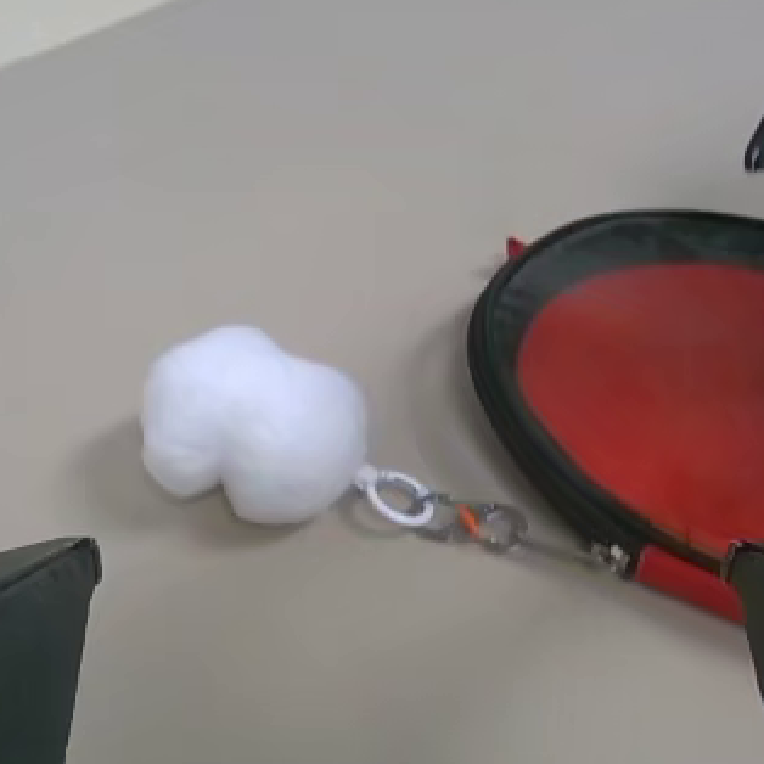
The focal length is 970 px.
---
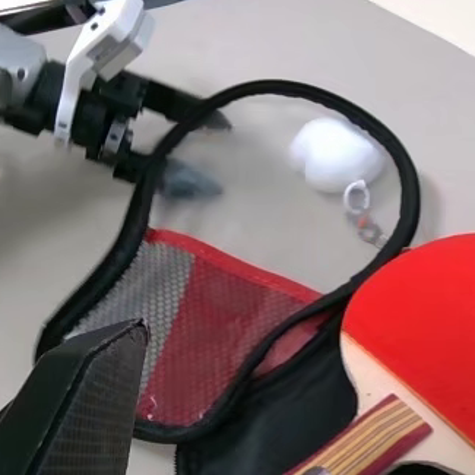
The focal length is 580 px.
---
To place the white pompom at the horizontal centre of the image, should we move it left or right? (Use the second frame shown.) left
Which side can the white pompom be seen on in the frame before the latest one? left
